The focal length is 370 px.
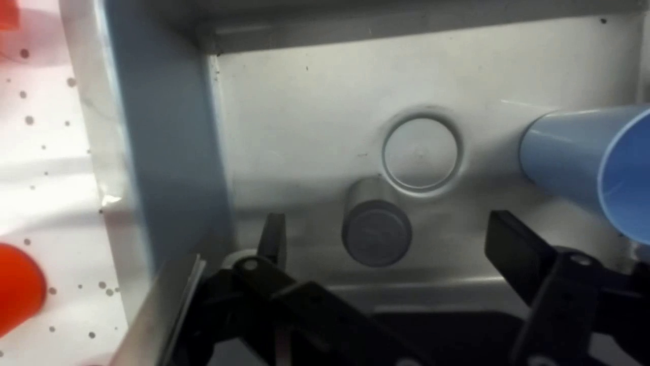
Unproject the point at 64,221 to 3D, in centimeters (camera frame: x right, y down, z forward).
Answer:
(-9.8, 1.5, 14.1)

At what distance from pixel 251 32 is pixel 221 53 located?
1.8cm

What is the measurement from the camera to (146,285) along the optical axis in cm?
14.2

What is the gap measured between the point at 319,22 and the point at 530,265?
0.135 metres

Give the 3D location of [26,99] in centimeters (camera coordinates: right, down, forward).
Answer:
(-10.5, -2.9, 13.2)

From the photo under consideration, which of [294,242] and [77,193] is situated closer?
[77,193]

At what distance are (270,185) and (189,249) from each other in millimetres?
51

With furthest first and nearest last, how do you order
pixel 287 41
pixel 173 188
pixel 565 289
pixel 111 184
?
pixel 287 41
pixel 173 188
pixel 111 184
pixel 565 289

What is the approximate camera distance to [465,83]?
0.581 ft

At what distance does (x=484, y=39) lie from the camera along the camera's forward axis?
0.565 feet

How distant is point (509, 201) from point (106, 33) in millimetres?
186

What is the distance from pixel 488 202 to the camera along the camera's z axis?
0.187 m

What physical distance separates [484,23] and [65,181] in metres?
0.187

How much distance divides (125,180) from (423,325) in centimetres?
11.0

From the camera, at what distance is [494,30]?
6.73 inches

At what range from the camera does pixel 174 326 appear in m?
0.087

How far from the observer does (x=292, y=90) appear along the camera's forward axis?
0.601 ft

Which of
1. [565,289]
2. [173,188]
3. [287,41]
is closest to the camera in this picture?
[565,289]

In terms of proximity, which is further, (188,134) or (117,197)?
(188,134)

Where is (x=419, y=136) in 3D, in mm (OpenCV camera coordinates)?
(47, -23, 184)

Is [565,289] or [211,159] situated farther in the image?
[211,159]

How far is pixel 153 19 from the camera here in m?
0.145

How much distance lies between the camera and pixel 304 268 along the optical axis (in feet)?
0.656
